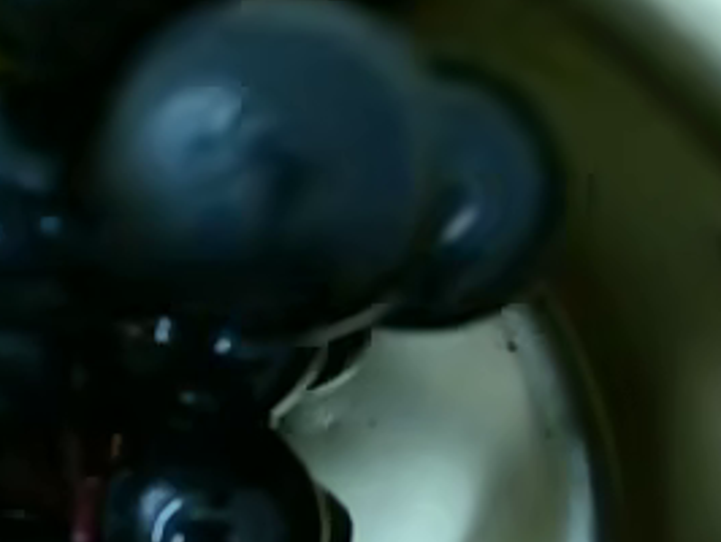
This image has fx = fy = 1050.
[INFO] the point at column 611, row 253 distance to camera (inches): 4.4
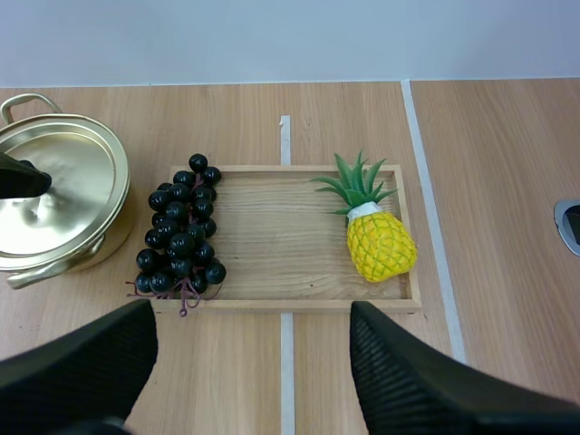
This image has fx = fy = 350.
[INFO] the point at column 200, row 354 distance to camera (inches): 13.3
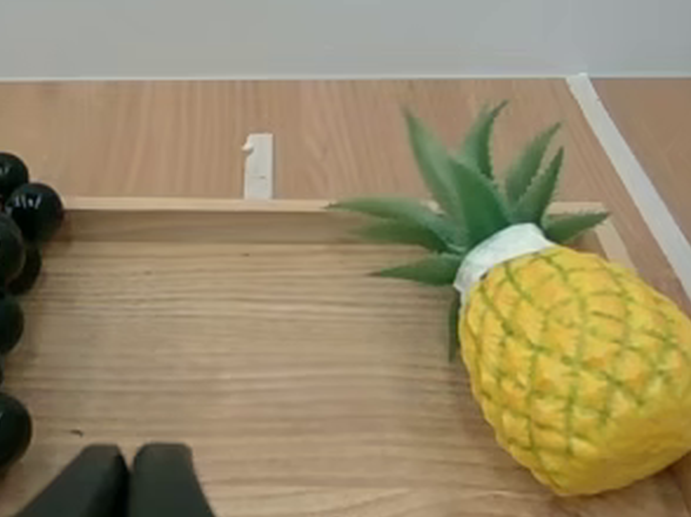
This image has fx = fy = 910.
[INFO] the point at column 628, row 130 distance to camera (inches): 17.6
